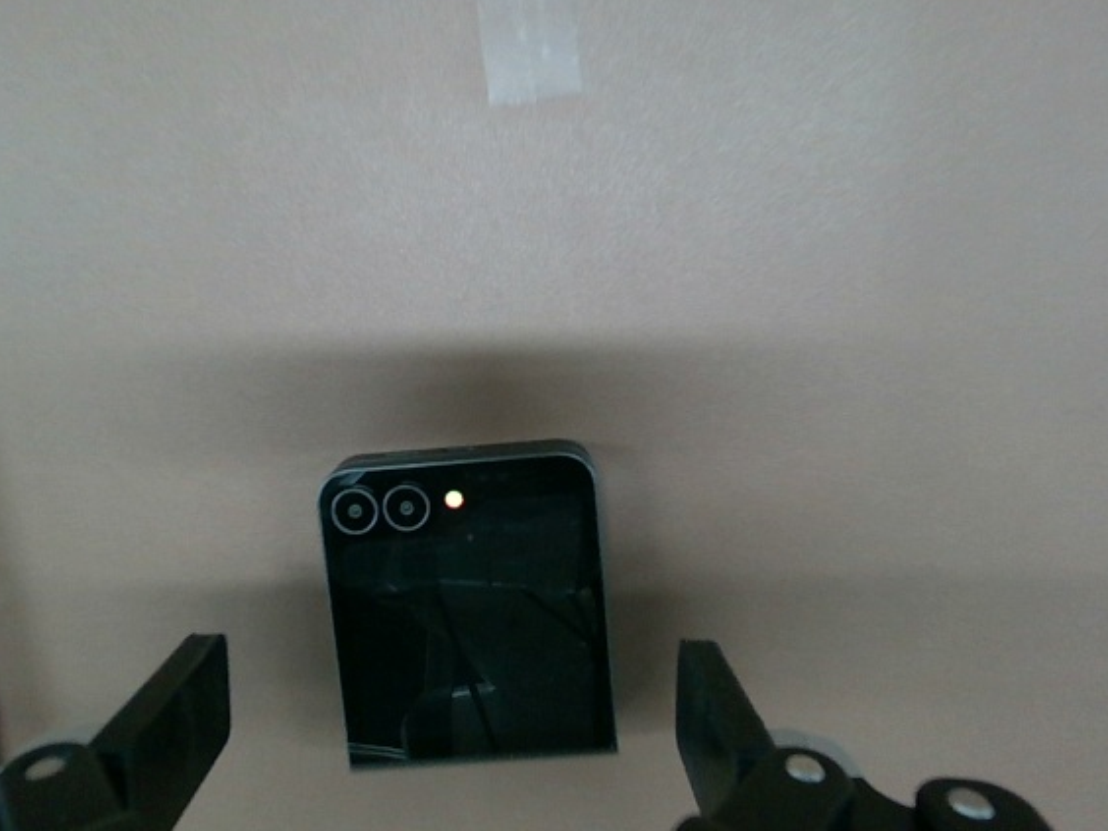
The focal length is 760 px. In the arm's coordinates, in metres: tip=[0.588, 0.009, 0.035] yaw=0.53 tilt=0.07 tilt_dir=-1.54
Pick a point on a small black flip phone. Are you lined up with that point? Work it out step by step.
Small black flip phone: pixel (470, 606)
Where the gripper would land: (464, 609)
Offset right in the picture ≈ 0.001 m
Offset up in the picture ≈ 0.000 m
Picture right, in the arm's axes = (cos(yaw), sin(yaw)) = (cos(0.53), sin(0.53)) = (0.863, 0.506)
Picture up, in the arm's axes = (-sin(yaw), cos(yaw)) = (-0.506, 0.863)
Move = offset right × picture right + offset up × picture up = 0.001 × (0.863, 0.506) + 0.000 × (-0.506, 0.863) = (0.001, 0.001) m
Goal = tip + move = (0.588, 0.009) + (0.001, 0.001) = (0.589, 0.010) m
Distance to move = √(0.001² + 0.001²) = 0.001 m
Lined up (within 0.02 m)? 0.001 < 0.02, so yes
